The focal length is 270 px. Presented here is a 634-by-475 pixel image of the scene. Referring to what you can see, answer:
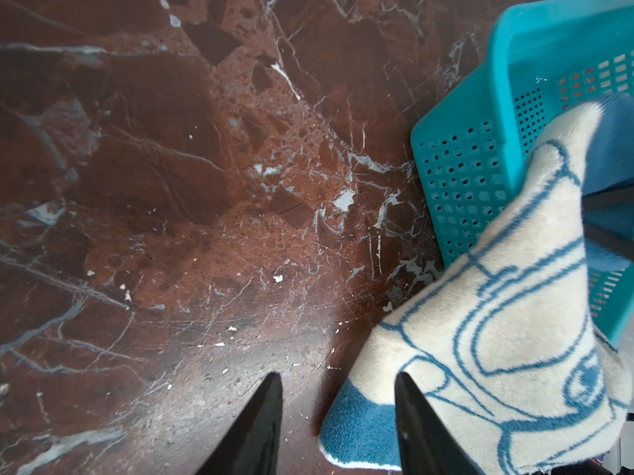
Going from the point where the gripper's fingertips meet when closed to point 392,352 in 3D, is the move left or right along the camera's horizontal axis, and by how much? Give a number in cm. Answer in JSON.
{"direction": "right", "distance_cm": 4.7}

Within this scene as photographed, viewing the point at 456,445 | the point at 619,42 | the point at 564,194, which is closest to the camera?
the point at 456,445

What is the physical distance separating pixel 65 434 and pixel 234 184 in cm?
15.1

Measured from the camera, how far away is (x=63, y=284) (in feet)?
0.484

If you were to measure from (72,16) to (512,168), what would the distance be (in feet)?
0.818

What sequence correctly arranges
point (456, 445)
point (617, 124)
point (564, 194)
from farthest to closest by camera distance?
point (617, 124) → point (564, 194) → point (456, 445)

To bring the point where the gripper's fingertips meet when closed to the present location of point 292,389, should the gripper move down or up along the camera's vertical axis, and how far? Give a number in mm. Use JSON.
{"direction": "down", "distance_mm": 55}

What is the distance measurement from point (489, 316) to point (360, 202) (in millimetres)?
122

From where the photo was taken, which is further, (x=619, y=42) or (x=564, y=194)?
(x=619, y=42)

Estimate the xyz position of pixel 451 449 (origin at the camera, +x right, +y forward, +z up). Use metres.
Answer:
(0.031, 0.059, -0.046)

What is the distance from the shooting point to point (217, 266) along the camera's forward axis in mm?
178

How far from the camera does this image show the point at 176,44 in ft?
0.541

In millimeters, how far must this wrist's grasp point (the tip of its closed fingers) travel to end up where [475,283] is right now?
119

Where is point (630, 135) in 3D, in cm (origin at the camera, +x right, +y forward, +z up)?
(22.0, 16.8, 6.7)

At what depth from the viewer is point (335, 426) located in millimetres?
200

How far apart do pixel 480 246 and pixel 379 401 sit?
123 millimetres

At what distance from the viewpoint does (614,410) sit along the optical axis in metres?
0.166

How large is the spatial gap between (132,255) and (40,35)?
108mm

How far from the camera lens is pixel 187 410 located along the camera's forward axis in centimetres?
17.2

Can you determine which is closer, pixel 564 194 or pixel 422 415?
pixel 422 415

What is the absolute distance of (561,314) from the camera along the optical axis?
149mm

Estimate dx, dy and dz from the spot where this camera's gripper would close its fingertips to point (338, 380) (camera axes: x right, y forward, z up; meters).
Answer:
(0.011, 0.124, -0.059)

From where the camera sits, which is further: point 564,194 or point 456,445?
point 564,194

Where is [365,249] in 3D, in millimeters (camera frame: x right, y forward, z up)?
(42, 226, -10)

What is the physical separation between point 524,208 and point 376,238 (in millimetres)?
110

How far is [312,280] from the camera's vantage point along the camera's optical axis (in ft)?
0.676

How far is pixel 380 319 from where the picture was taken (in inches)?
9.25
